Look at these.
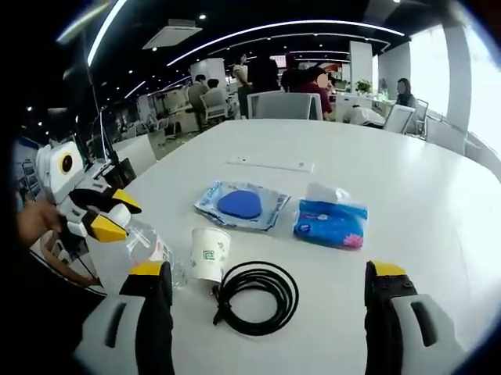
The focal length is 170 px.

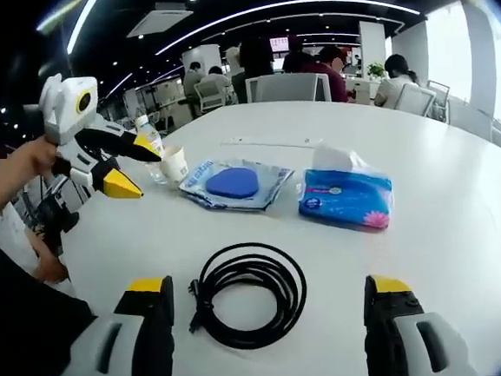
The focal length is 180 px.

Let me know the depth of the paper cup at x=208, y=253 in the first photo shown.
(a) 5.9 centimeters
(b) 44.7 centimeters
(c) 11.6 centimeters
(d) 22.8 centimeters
(d)
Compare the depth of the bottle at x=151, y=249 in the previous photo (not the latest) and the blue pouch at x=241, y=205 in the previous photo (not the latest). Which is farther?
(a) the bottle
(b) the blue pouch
(b)
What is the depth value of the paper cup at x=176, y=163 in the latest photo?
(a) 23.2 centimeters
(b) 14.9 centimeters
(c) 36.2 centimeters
(c)
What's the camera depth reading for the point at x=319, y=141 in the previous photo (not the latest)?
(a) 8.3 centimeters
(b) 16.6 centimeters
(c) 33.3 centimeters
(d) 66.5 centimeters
(d)
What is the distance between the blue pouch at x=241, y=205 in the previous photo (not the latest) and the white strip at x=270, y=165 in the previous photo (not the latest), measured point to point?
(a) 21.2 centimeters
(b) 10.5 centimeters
(a)
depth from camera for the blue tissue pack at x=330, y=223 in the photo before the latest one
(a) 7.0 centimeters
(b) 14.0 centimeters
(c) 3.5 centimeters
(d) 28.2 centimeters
(d)
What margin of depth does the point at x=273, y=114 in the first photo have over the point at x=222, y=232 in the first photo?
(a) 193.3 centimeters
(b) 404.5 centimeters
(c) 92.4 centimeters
(c)
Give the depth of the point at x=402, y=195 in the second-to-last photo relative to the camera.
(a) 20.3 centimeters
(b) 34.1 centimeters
(b)
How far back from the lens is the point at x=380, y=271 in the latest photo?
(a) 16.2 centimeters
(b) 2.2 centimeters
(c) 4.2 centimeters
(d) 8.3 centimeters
(a)
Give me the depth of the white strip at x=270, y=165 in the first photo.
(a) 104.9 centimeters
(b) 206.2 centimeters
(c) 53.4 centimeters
(c)
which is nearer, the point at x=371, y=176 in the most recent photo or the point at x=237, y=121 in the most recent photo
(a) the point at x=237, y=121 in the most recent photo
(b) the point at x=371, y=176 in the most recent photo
(b)
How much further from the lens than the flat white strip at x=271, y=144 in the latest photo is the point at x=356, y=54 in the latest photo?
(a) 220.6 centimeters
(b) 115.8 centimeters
(a)
